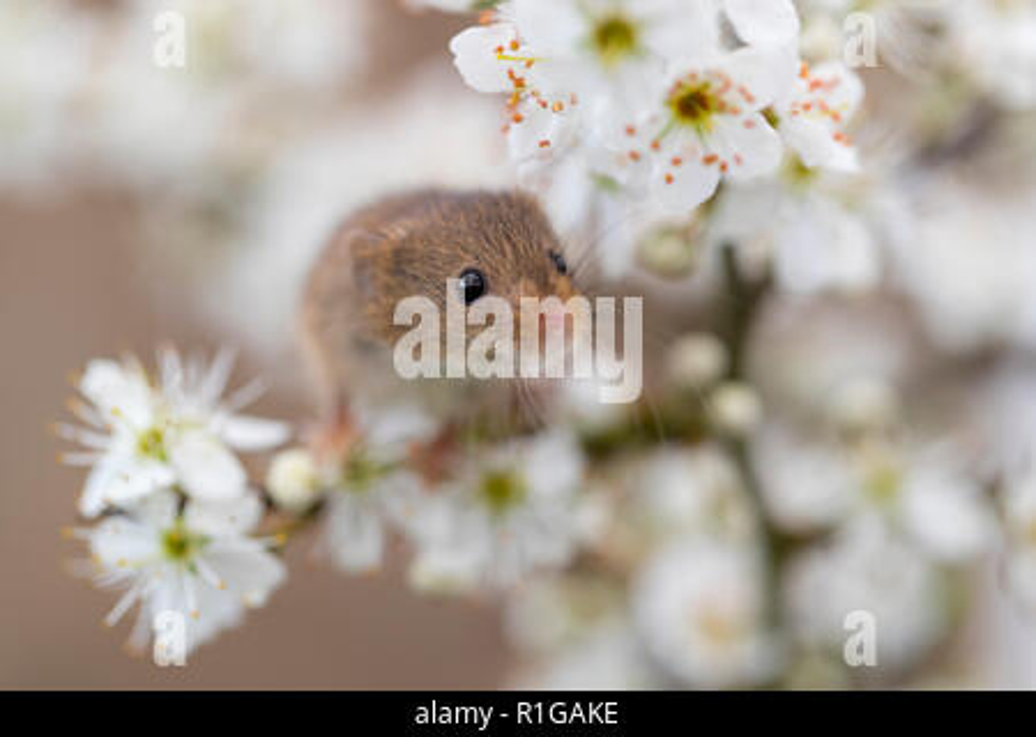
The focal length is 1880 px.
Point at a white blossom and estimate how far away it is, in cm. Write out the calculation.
Pixel: (164, 431)
Edges: (65, 436), (282, 424)
Apparent size = sqrt((282 - 65)^2 + (436 - 424)^2) = 217 px
Real size ≈ 1.9 cm
Distance from the camera = focal length * real size / apparent size = 1880 * 1.9 / 217 = 16.5 cm
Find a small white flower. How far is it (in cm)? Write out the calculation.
Pixel: (873, 491)
Edges: (753, 459), (993, 523)
Apparent size = sqrt((993 - 753)^2 + (523 - 459)^2) = 248 px
Real size ≈ 2.5 cm
Distance from the camera = focal length * real size / apparent size = 1880 * 2.5 / 248 = 19.0 cm
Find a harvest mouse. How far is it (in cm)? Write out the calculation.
Pixel: (422, 268)
Edges: (311, 360), (542, 210)
Apparent size = sqrt((542 - 311)^2 + (360 - 210)^2) = 275 px
Real size ≈ 2.4 cm
Distance from the camera = focal length * real size / apparent size = 1880 * 2.4 / 275 = 16.4 cm
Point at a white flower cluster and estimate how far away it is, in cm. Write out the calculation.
Pixel: (173, 494)
Edges: (136, 362), (203, 641)
Apparent size = sqrt((203 - 136)^2 + (641 - 362)^2) = 287 px
Real size ≈ 2.5 cm
Distance from the camera = focal length * real size / apparent size = 1880 * 2.5 / 287 = 16.4 cm
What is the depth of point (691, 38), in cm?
14.3
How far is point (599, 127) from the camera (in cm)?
14.6
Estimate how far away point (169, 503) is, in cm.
16.3
